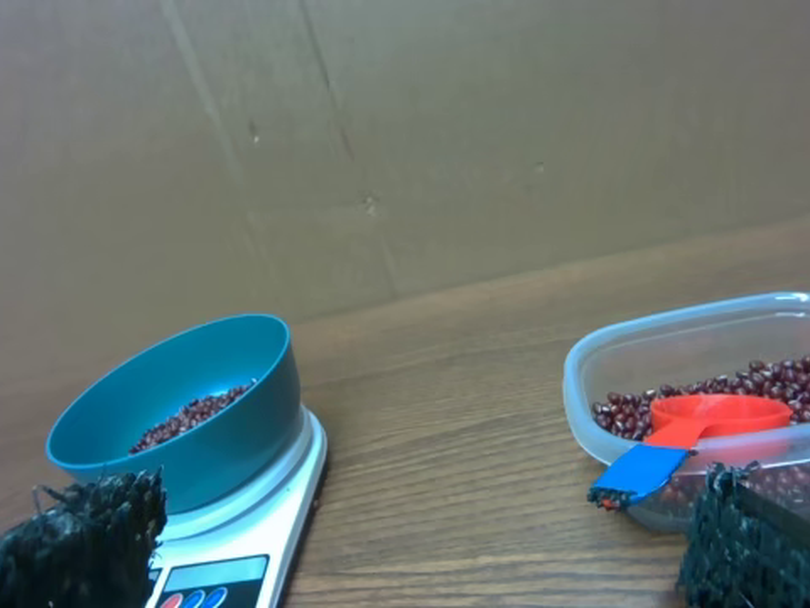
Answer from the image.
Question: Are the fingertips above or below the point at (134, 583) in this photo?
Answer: Above.

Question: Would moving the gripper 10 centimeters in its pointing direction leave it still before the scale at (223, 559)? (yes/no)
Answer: Yes.

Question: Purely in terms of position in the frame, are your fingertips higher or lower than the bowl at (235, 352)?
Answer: Lower.

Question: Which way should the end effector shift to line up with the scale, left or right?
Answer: Left.

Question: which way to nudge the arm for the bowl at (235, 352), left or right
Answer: Left.

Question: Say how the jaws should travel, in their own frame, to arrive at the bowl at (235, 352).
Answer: Left: 16.2 centimeters / down: 15.2 centimeters / forward: 31.6 centimeters.

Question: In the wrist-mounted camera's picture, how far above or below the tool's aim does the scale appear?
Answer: Down: 20.3 centimeters.

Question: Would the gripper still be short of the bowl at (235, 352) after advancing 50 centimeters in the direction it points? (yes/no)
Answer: No.

